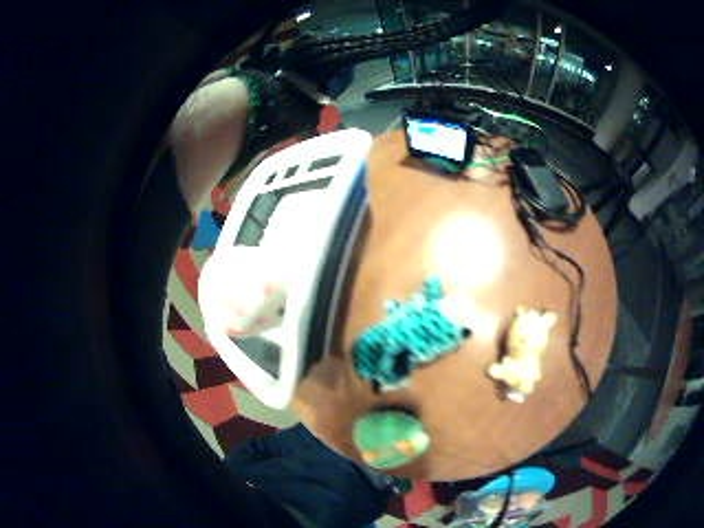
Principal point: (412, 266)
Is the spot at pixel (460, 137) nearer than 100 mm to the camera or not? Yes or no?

no

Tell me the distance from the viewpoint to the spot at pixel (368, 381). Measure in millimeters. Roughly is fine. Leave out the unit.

219

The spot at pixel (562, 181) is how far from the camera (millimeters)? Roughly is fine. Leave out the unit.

267

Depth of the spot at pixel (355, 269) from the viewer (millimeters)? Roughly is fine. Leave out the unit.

275

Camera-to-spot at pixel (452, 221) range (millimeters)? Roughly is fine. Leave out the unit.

278

